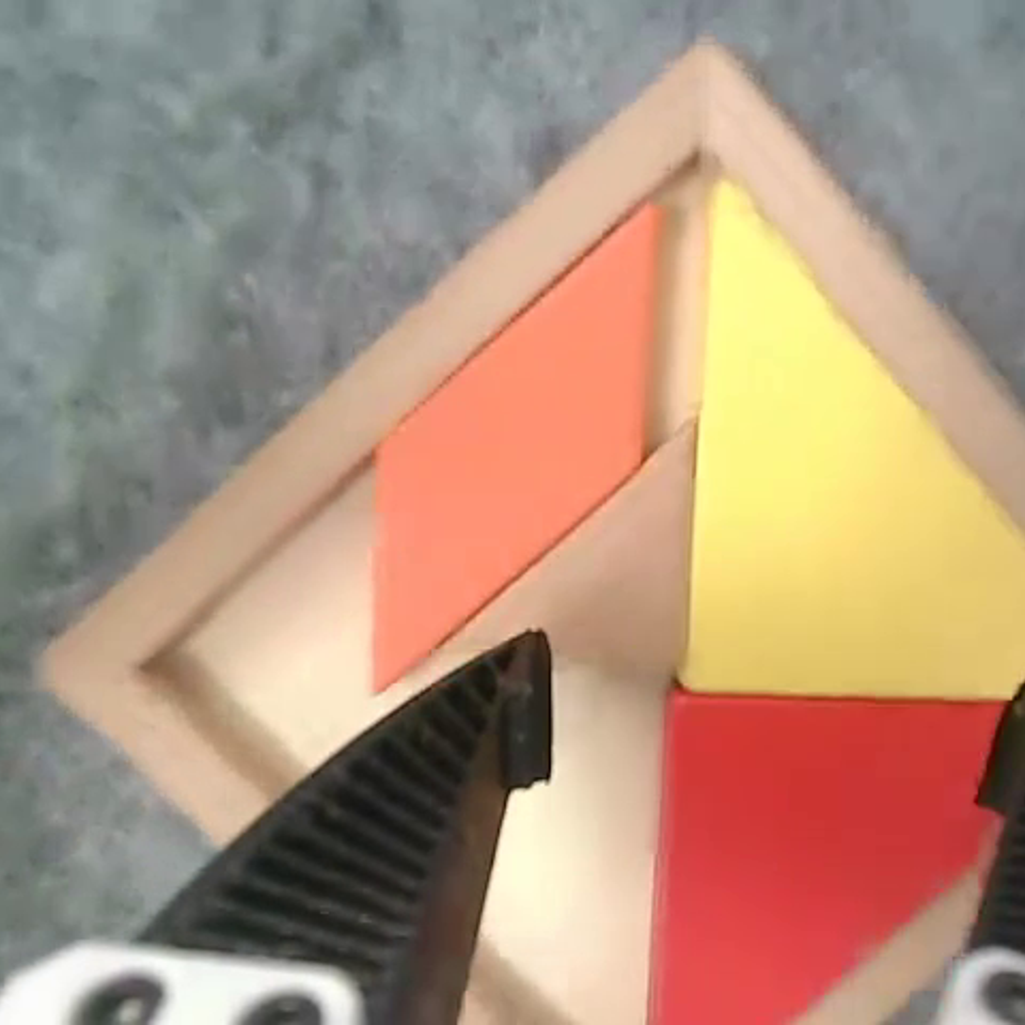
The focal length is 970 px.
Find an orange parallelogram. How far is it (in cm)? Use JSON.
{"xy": [507, 472], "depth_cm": 13.5}
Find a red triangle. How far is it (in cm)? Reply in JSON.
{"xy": [816, 857], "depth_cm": 13.9}
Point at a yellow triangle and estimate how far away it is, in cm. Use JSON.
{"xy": [838, 515], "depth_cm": 13.5}
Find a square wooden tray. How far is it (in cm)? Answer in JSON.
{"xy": [306, 515], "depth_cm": 13.7}
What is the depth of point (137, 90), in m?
0.132
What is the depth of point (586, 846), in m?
0.145
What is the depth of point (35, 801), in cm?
14.1
